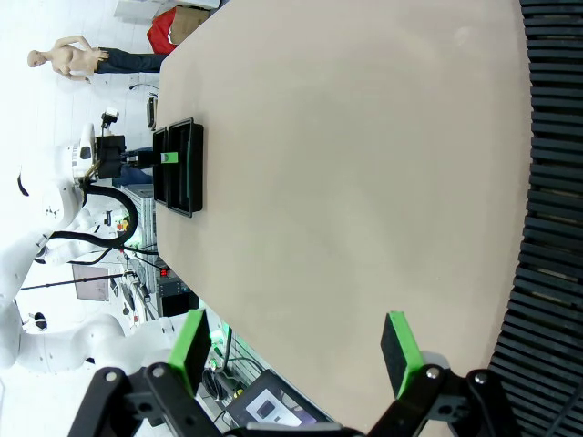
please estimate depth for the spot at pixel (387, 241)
About 28.0 centimeters.
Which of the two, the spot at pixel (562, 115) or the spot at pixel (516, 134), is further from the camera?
The spot at pixel (516, 134).
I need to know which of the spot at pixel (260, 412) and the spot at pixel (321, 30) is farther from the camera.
The spot at pixel (260, 412).
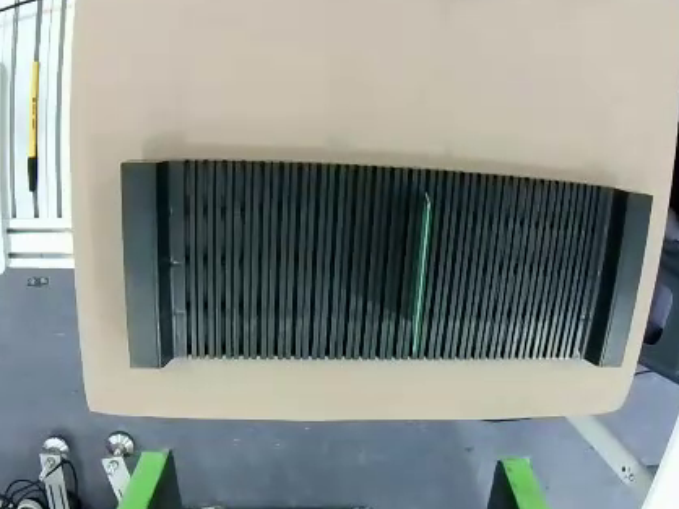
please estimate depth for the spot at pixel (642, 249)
About 52.0 centimeters.
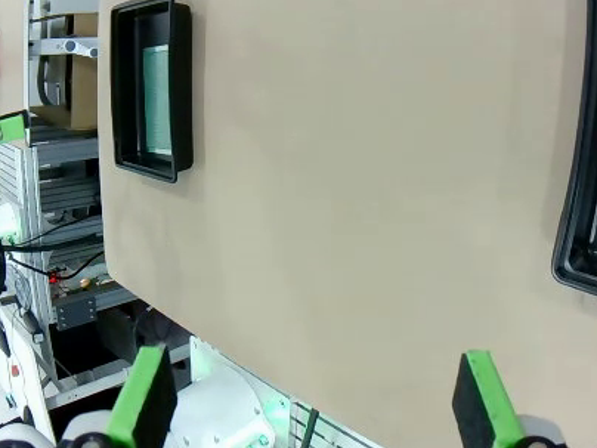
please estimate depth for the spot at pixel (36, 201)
About 150.8 centimeters.
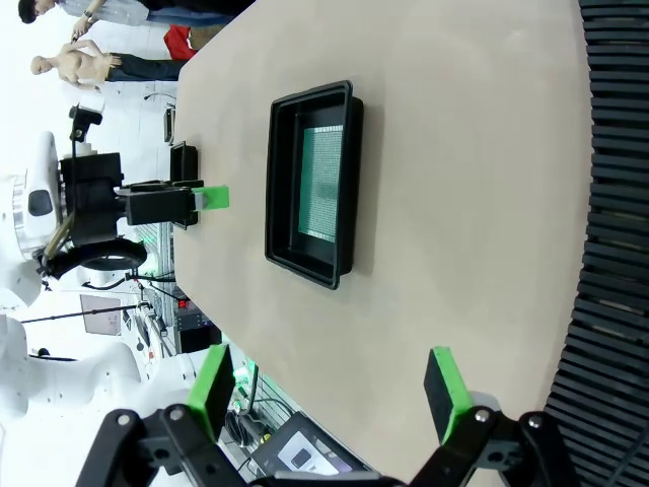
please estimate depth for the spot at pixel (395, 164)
About 30.0 centimeters.
